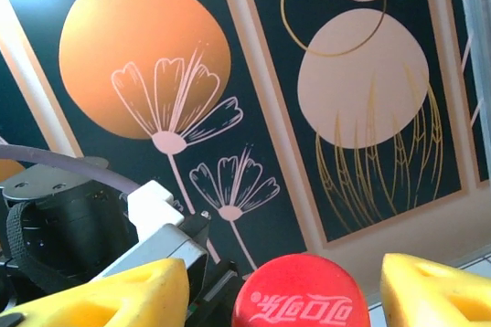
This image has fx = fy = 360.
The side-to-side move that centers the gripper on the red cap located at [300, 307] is 0.3 cm right.
